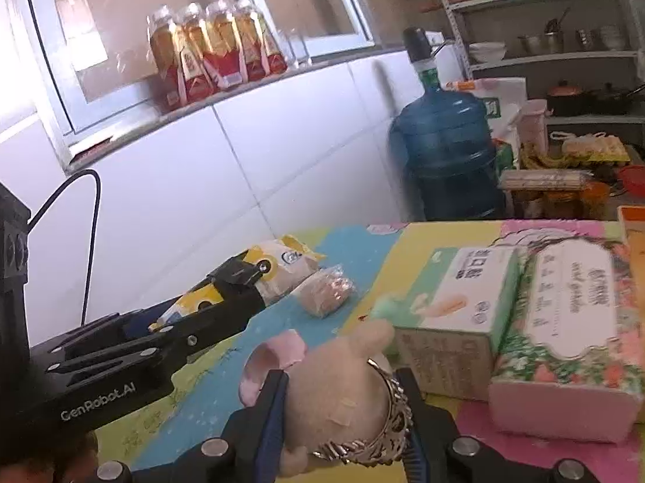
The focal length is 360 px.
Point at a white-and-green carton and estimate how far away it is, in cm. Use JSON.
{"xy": [450, 322], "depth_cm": 19.6}
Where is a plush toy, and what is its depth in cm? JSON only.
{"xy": [346, 411], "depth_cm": 9.9}
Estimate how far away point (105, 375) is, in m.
0.105
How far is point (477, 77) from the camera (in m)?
1.601
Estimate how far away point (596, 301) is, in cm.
16.7
